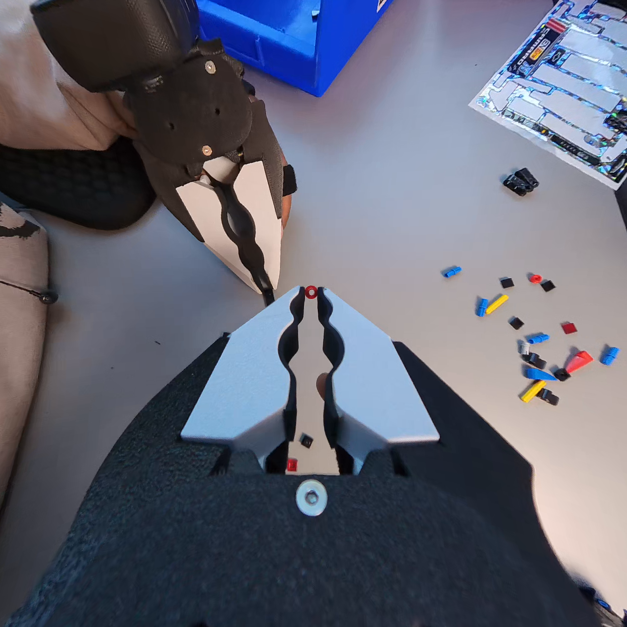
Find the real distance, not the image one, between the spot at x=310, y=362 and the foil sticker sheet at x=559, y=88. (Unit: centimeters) That's roughly 37.5 centimeters.
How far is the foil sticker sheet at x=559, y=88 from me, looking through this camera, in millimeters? Approximately 268 millimeters.
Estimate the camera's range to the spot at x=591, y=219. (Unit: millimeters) I'd say 242 millimeters.
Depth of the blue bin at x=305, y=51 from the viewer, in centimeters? Roughly 23.5 centimeters.
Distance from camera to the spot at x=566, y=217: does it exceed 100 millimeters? Yes.
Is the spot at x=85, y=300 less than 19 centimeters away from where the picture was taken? No.
